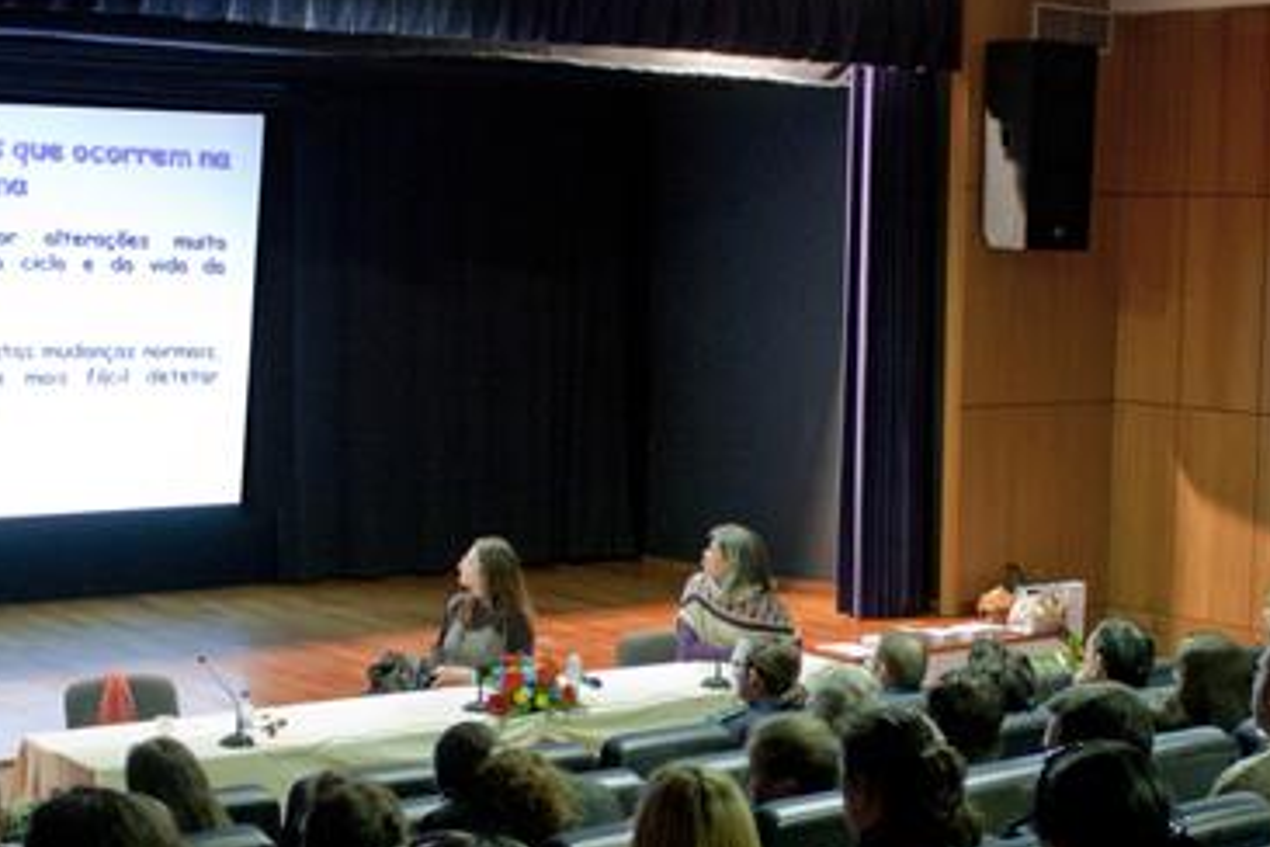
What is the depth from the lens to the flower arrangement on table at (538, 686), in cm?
730.5
